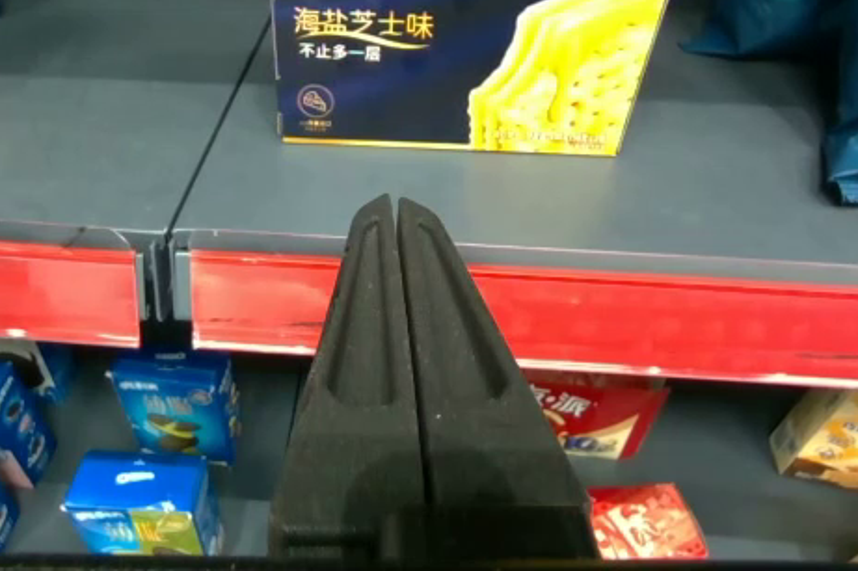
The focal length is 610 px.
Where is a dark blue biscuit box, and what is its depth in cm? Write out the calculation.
Position in the image: (477, 28)
Opposite edges: (274, 28), (659, 28)
Apparent size = 659 - 274 = 385 px
True size ≈ 16.4 cm
Distance from the camera = focal length × true size / apparent size = 610 × 16.4 / 385 = 26.0 cm
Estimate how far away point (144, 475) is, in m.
0.455
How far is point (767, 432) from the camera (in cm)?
62.7
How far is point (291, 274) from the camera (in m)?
0.243
